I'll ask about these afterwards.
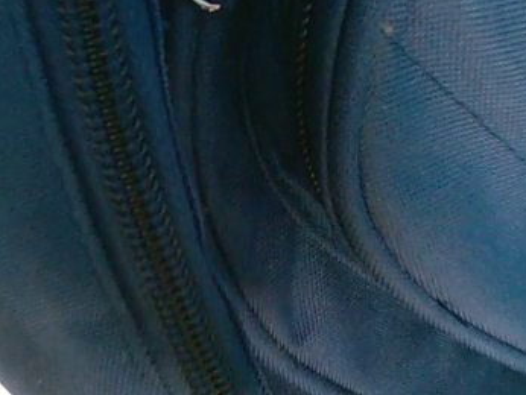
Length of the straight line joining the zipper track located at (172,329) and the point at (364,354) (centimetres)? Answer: 5.4 centimeters
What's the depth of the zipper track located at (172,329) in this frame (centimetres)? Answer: 9.7 centimeters
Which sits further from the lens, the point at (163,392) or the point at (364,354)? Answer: the point at (364,354)
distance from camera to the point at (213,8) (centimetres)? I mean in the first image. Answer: 10.6 centimeters
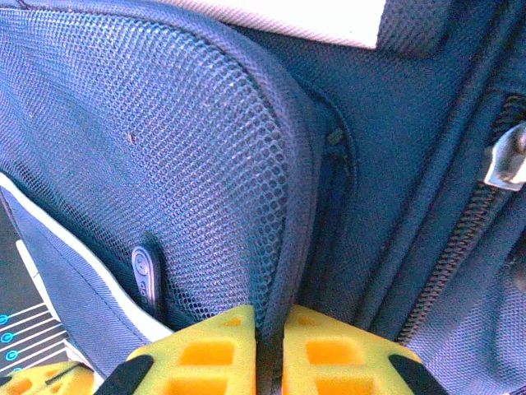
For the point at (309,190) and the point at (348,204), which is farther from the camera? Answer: the point at (348,204)
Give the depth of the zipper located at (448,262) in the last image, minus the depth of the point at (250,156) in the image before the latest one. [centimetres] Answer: -2.2 centimeters
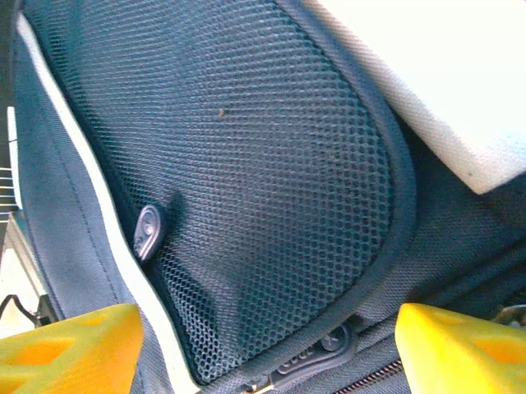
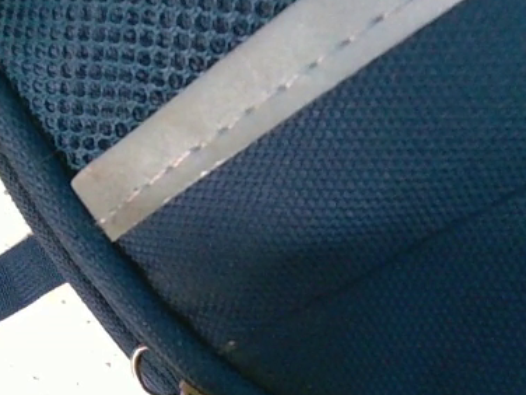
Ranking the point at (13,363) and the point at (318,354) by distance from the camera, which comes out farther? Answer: the point at (13,363)
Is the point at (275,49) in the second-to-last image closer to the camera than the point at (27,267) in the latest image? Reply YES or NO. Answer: YES
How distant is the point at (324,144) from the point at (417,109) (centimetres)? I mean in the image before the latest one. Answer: 2.4 centimeters
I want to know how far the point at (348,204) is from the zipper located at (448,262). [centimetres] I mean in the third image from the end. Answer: 3.4 centimeters
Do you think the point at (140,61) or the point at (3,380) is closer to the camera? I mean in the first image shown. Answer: the point at (140,61)
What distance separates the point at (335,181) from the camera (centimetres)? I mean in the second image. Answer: 9.4 centimeters
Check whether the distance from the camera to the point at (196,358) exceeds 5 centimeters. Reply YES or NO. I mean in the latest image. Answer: YES
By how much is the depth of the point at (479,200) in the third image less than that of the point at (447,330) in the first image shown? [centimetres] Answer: 5.7 centimeters
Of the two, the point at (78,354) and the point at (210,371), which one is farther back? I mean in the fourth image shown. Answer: the point at (78,354)
